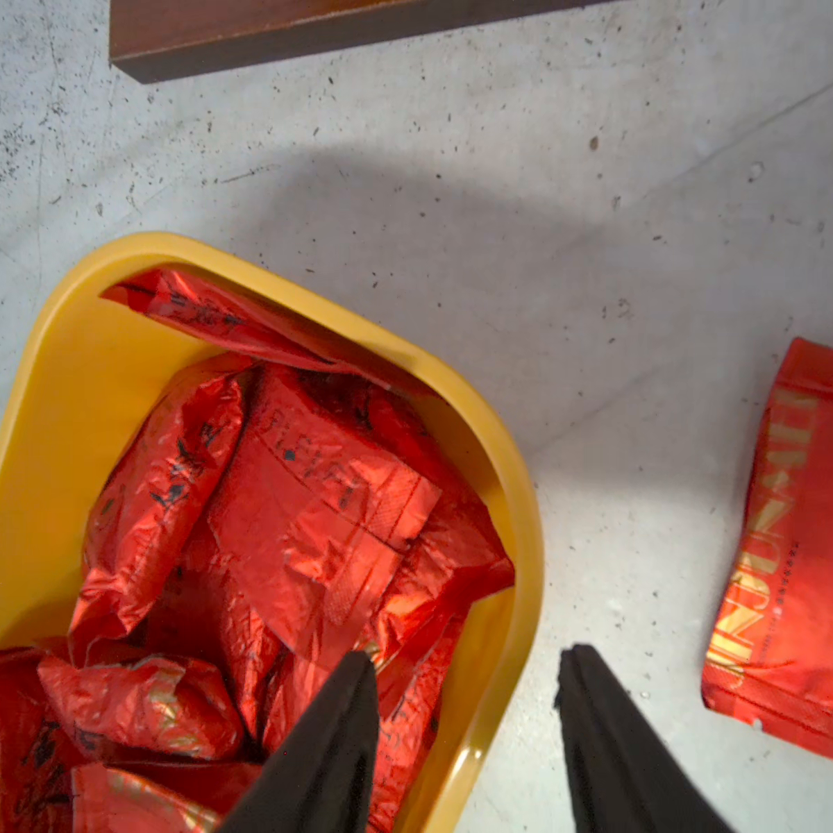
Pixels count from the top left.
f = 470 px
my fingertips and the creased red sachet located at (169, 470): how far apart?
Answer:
Something like 10.0 centimeters.
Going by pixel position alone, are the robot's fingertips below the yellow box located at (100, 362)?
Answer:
Yes.
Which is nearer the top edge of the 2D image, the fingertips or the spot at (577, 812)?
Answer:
The fingertips are nearer the top of the 2D image than the spot at (577, 812).
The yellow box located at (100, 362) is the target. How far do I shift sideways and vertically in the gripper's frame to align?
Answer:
You'd move 12.0 centimeters to the left and 3.2 centimeters up.
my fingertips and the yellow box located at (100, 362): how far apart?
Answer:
Something like 14.7 centimeters.
